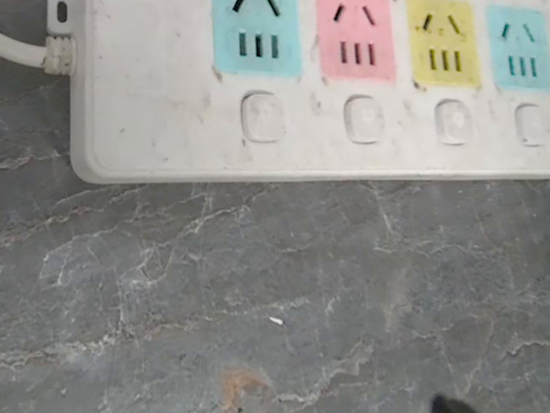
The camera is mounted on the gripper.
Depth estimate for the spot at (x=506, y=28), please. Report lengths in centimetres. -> 25.6 centimeters.
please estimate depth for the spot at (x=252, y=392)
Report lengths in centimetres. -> 22.5 centimeters.
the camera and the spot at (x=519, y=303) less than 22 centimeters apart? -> No.
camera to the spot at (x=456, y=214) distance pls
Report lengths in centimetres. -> 27.8 centimeters.
